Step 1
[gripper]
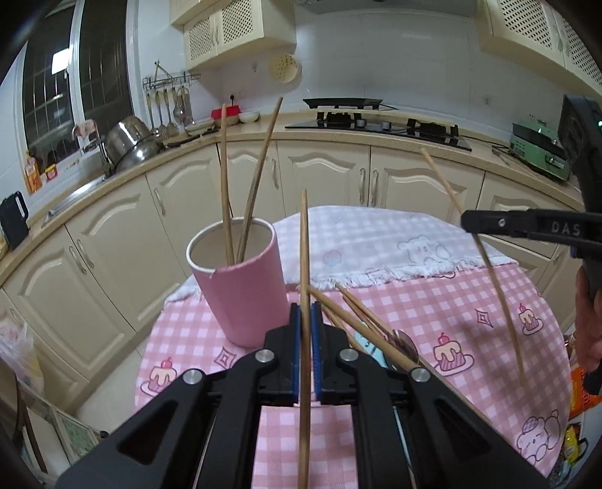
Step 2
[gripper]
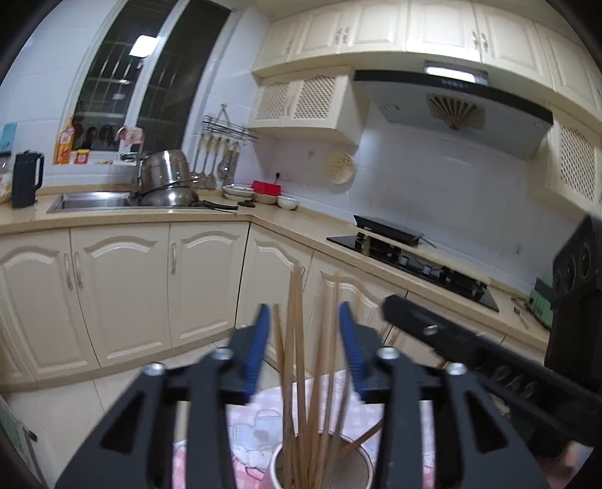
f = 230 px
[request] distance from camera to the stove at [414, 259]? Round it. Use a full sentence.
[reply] In this image, the depth of the stove at [414, 259] is roughly 86 centimeters.
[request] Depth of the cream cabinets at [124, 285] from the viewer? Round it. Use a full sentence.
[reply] From the lens, the cream cabinets at [124, 285] is about 71 centimeters away.
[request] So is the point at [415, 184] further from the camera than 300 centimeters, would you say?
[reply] no
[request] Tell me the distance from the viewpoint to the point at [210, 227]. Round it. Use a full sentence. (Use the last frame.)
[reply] The depth of the point at [210, 227] is 98 centimeters.
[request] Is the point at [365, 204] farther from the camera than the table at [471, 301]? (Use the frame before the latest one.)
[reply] yes
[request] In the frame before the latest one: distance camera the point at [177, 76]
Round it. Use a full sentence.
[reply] Looking through the camera, the point at [177, 76] is about 111 centimeters away.
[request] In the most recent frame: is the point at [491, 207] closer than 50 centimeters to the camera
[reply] no
